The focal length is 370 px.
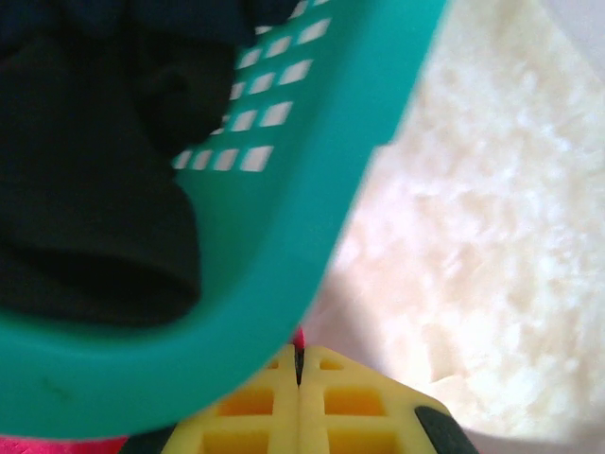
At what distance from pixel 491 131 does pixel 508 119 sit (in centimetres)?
1.8

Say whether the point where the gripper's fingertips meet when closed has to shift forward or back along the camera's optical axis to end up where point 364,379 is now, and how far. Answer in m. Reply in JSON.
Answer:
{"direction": "back", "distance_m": 0.020}

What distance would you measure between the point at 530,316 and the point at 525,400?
6.2 cm

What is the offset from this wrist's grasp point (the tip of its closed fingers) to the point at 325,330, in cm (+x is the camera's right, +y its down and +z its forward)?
(1.4, 1.7, 9.7)

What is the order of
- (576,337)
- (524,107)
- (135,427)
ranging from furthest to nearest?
(576,337) → (524,107) → (135,427)

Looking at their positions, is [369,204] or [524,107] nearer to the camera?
[369,204]

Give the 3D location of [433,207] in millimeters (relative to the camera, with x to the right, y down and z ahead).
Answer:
(81, -13, 218)

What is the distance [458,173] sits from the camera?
0.738 ft

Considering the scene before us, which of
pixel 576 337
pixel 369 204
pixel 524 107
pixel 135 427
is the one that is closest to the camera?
pixel 135 427

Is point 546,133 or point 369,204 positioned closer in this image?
point 369,204

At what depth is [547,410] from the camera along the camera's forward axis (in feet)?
0.921

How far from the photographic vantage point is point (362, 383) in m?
0.072

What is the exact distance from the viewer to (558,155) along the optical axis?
267 millimetres

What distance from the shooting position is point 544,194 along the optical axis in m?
0.263

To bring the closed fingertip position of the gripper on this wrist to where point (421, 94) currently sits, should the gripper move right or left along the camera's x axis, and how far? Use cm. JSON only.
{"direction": "right", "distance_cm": 7.0}

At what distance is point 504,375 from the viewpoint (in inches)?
10.06

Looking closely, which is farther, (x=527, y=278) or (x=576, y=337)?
(x=576, y=337)

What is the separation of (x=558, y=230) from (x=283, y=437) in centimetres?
29.4

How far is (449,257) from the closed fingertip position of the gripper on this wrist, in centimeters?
16.2

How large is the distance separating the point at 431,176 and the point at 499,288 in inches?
3.79

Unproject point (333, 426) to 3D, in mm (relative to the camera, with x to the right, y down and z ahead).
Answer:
(6, 31, 59)

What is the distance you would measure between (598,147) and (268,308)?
342mm

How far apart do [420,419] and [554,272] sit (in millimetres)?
275

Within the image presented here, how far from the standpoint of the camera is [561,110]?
0.873 feet

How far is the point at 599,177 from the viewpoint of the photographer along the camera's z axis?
0.959 feet

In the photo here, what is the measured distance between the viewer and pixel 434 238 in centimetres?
22.0

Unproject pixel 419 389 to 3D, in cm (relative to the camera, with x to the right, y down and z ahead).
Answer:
(7.4, 9.5, 22.2)
